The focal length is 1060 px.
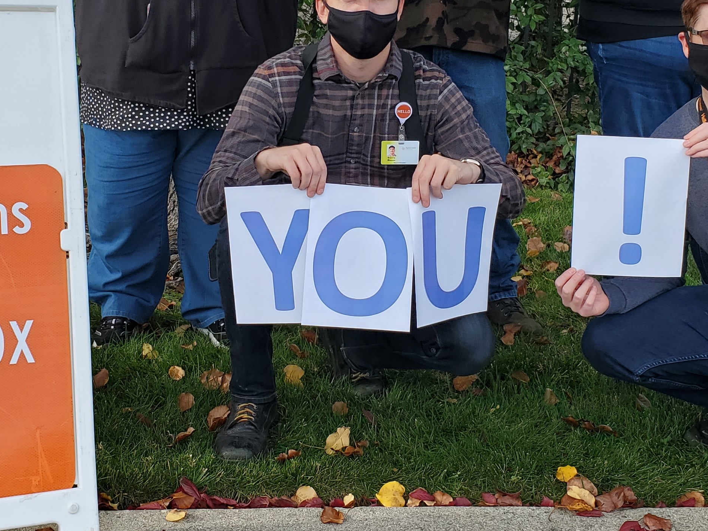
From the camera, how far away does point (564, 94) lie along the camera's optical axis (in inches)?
291

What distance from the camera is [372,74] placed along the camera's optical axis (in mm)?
3334

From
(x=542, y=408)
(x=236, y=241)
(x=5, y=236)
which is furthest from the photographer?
(x=542, y=408)

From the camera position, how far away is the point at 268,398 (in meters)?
3.42

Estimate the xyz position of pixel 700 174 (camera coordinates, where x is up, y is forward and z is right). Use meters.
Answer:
(0.28, 3.23, 1.04)

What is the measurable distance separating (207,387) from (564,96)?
14.5ft

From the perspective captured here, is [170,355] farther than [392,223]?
Yes

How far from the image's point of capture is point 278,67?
334 centimetres

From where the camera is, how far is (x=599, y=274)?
10.5 ft

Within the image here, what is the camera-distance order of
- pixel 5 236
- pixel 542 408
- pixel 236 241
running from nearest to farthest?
pixel 5 236 → pixel 236 241 → pixel 542 408

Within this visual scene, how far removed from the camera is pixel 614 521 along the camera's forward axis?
3.01 m

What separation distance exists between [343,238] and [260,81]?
600 millimetres

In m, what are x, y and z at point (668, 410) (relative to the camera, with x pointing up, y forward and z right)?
(-0.50, 3.76, 1.08)

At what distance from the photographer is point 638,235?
3.22 m

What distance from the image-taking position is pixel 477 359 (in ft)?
11.9

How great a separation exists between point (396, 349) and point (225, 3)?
138 centimetres

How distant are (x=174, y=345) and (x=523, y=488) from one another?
60.3 inches

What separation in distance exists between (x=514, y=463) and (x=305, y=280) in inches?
34.2

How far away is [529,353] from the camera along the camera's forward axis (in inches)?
165

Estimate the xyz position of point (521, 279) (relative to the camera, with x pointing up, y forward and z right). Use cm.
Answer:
(-6, 517, 81)

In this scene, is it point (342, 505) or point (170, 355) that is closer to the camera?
point (342, 505)

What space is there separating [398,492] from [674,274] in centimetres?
105

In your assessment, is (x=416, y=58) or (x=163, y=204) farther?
(x=163, y=204)
